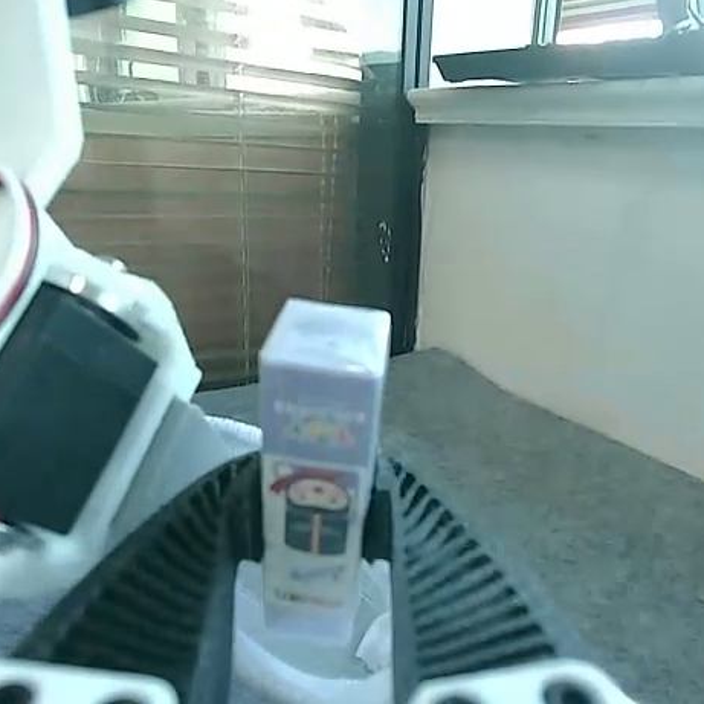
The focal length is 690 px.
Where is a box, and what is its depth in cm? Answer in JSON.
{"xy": [326, 352], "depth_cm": 10.1}
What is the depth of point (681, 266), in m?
0.46
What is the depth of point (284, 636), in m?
0.13
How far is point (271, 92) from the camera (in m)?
0.60
